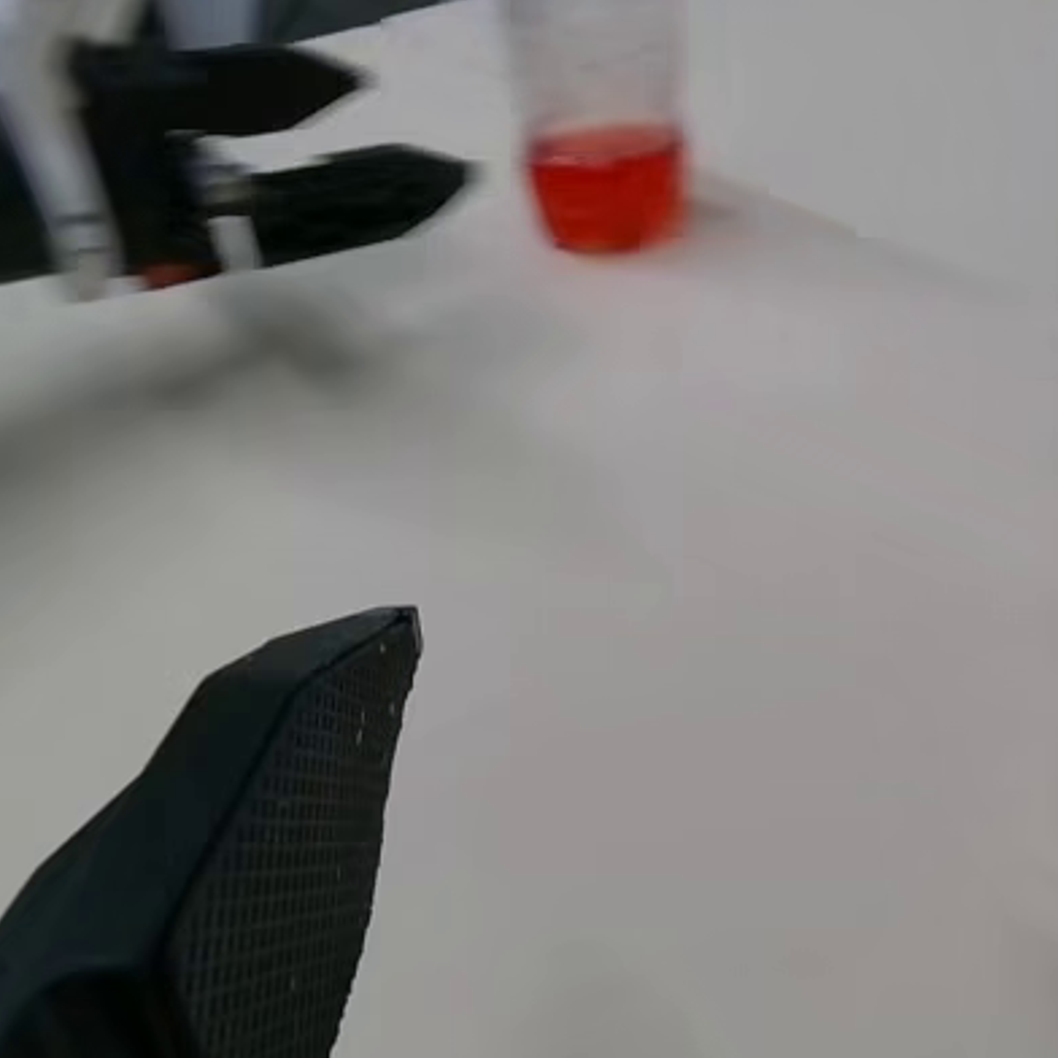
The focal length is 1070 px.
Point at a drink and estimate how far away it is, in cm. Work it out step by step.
Position in the image: (608, 182)
Opposite edges: (535, 196), (683, 183)
Span in pixels = sqrt((683 - 535)**2 + (196 - 183)**2) = 149 px
Real span ~ 5.7 cm
Distance from the camera = focal length * real span / span in pixels = 1070 * 5.7 / 149 = 40.9 cm
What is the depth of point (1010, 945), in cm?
19.1
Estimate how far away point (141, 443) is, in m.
0.33
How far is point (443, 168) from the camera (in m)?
0.36
